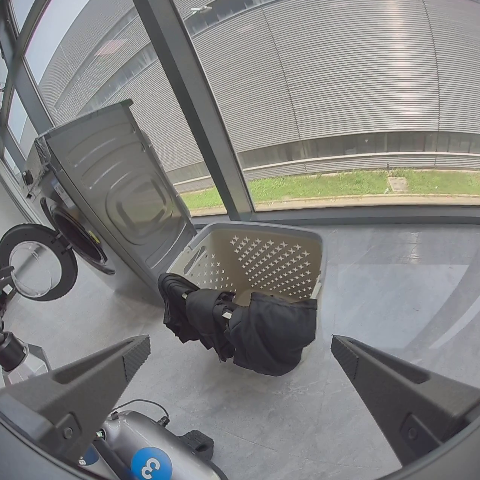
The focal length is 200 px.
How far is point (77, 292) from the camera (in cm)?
126.7
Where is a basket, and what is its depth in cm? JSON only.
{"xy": [254, 265], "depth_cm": 66.1}
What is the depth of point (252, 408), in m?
0.46
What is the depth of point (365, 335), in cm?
50.6
